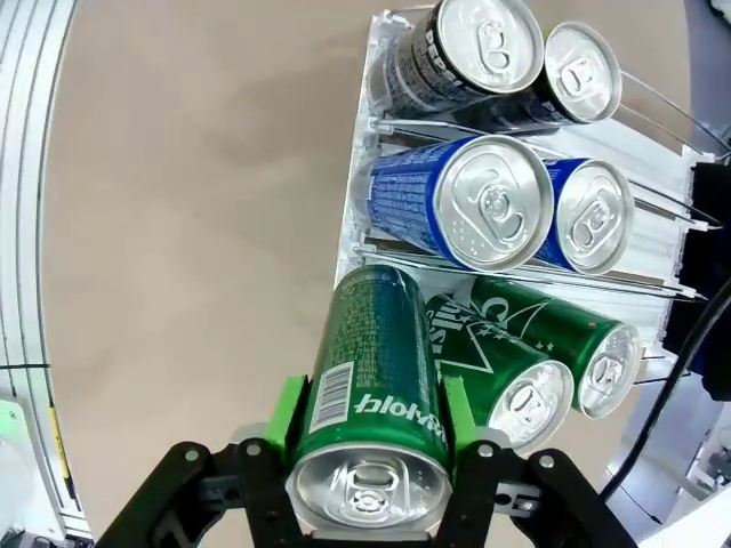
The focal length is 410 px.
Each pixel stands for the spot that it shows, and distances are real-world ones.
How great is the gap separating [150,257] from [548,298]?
260 mm

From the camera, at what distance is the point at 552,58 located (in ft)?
0.507

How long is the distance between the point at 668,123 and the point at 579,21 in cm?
15.2

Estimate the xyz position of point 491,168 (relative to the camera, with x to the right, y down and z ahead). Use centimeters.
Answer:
(4.7, -4.3, 14.1)

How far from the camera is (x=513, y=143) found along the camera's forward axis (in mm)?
139

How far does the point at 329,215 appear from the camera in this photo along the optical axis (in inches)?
10.77

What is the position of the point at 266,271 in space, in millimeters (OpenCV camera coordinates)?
(-66, -10, 273)

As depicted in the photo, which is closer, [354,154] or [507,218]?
[507,218]

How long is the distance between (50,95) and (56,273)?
0.743 feet

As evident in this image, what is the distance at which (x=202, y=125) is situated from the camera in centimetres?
24.0

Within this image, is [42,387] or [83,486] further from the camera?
[42,387]

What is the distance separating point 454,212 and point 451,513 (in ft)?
0.334

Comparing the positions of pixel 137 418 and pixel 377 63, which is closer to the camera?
pixel 377 63

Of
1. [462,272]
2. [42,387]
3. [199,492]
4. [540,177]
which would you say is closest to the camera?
[199,492]

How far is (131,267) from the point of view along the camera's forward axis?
0.251 meters

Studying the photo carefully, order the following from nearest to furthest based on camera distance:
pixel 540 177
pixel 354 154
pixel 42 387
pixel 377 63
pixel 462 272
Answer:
1. pixel 540 177
2. pixel 377 63
3. pixel 354 154
4. pixel 462 272
5. pixel 42 387

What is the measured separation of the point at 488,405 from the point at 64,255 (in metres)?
0.284

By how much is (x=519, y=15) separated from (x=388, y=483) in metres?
0.189

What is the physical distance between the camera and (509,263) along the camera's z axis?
15.1 cm

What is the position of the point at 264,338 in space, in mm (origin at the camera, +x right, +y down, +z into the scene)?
(-70, 37, 284)

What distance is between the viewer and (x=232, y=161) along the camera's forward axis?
25.1 centimetres

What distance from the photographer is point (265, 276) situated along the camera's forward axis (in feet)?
0.898

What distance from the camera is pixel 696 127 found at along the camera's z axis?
0.336 meters
